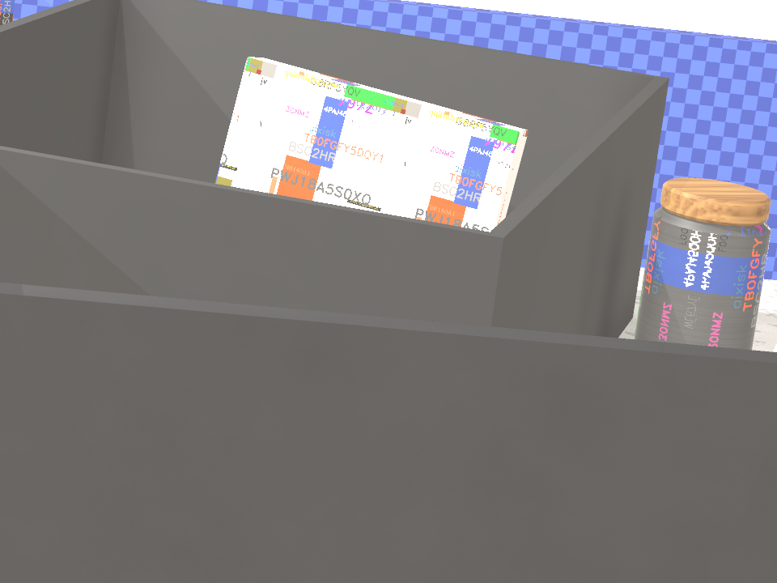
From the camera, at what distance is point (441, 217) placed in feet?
6.540

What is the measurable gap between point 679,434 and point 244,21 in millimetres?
833

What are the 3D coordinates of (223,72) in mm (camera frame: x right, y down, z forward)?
(-116, -154, 2220)

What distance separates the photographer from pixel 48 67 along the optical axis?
2094mm

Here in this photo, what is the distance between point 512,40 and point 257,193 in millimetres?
927

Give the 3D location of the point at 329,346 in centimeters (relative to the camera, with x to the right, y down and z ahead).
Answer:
(-2.7, 2.5, 141.6)

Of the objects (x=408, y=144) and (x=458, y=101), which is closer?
(x=408, y=144)

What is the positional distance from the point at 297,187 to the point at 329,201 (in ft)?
0.073

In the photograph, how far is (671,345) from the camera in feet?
4.777

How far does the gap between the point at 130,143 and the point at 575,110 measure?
1.055 feet

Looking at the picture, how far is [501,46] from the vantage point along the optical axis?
2.514 m

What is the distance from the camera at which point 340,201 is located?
6.579 ft

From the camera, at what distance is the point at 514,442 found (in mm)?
1440

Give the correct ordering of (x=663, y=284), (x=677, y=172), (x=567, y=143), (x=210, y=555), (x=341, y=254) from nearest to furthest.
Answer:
(x=210, y=555)
(x=341, y=254)
(x=663, y=284)
(x=567, y=143)
(x=677, y=172)

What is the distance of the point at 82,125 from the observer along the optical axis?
86.28 inches

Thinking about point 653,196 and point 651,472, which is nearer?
point 651,472

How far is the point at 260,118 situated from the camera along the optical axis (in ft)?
6.601
